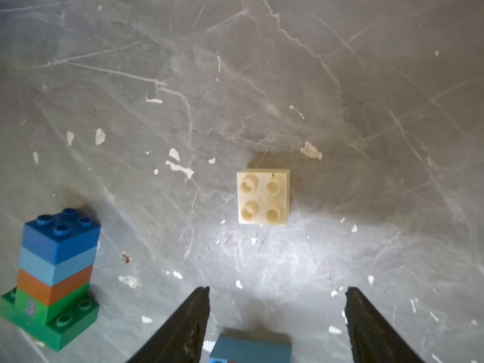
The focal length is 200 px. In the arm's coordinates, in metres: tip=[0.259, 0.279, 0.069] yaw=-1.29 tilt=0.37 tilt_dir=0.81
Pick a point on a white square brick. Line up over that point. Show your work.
White square brick: pixel (263, 197)
Spot straight below the gripper: (289, 242)
Error right in the image ≈ -0.014 m
Error up in the image ≈ 0.036 m
Image right, in the arm's axes = (cos(yaw), sin(yaw)) = (cos(-1.29), sin(-1.29)) = (0.277, -0.961)
Image up, in the arm's axes = (-sin(yaw), cos(yaw)) = (0.961, 0.277)
Move = error right · image right + error up · image up = -0.014 · (0.277, -0.961) + 0.036 · (0.961, 0.277) = (0.031, 0.023) m
Goal = tip + move = (0.259, 0.279) + (0.031, 0.023) = (0.290, 0.302) m
Distance to move = √(0.031² + 0.023²) = 0.039 m
Lined up already (within 0.02 m)? 0.039 ≥ 0.02, so no
